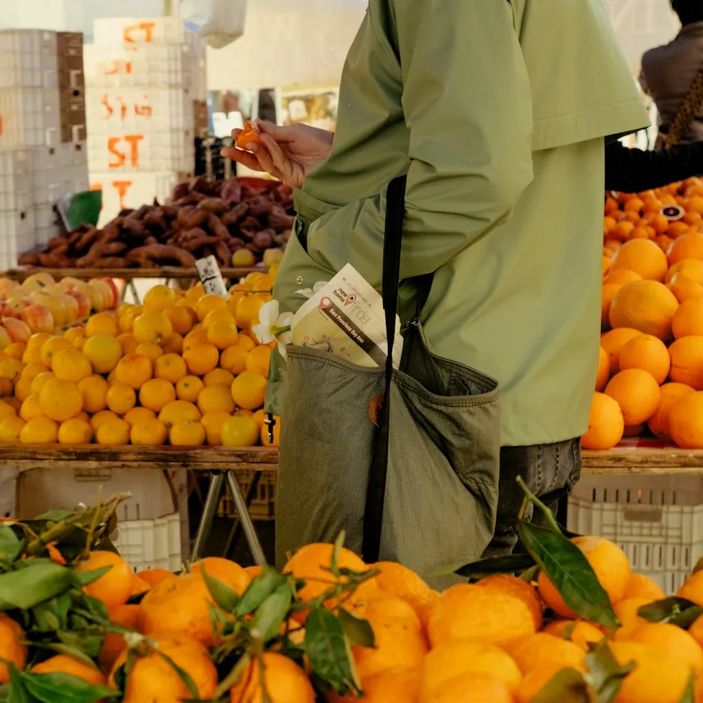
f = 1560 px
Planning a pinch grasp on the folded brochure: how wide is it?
0.15 m.

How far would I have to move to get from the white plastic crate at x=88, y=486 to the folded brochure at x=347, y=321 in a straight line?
1.17 m.

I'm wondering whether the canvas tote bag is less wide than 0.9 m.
Yes.

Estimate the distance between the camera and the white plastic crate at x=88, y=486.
3.80 m.

